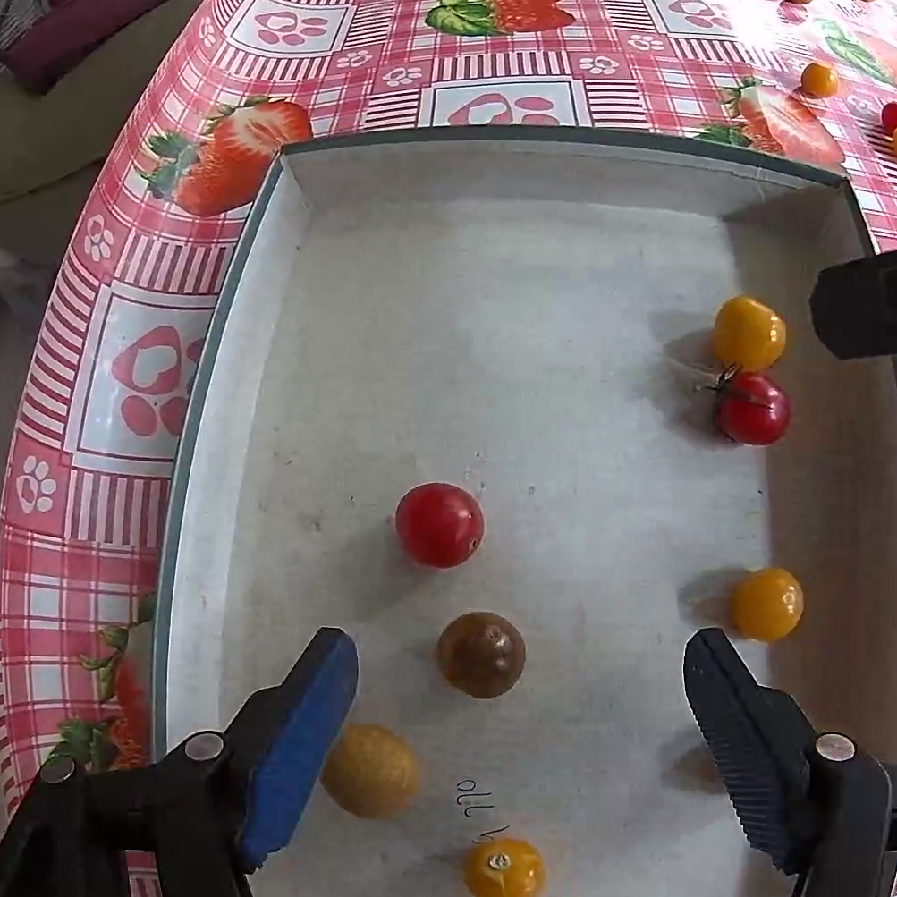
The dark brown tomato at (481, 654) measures two centimetres across.
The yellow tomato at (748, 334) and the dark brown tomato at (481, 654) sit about twelve centimetres from each other.
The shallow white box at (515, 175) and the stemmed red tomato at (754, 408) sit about twelve centimetres from each other.
